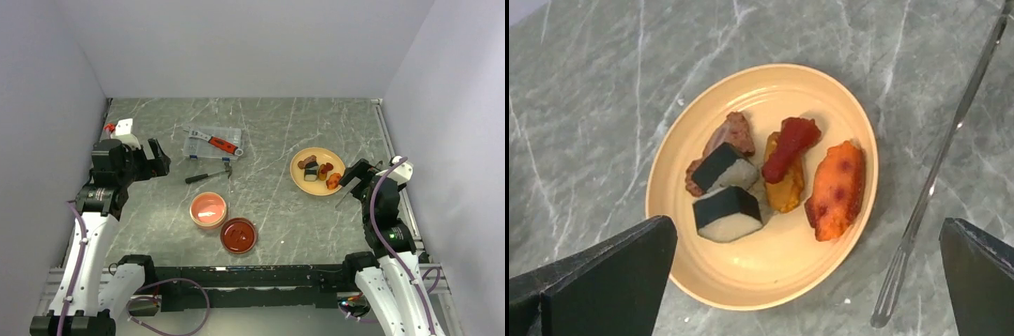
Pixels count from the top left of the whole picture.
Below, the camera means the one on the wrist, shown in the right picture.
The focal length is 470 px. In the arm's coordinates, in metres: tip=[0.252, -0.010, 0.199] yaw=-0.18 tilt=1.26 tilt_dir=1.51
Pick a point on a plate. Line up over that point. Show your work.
Plate: at (770, 267)
Where the gripper would land: (916, 290)
Error right in the image ~ -0.108 m
Error up in the image ~ 0.020 m
Image right, in the arm's axes = (cos(yaw), sin(yaw)) = (cos(-0.18), sin(-0.18)) = (0.984, -0.179)
Image up, in the arm's axes = (-sin(yaw), cos(yaw)) = (0.179, 0.984)
Move = error right * image right + error up * image up = -0.108 * (0.984, -0.179) + 0.020 * (0.179, 0.984) = (-0.103, 0.039) m
Target = tip + move = (0.252, -0.010) + (-0.103, 0.039) = (0.149, 0.029) m
Length of the move = sqrt((-0.103)**2 + 0.039**2) = 0.110 m
Lined up to begin with (within 0.02 m)? 0.110 >= 0.02, so no
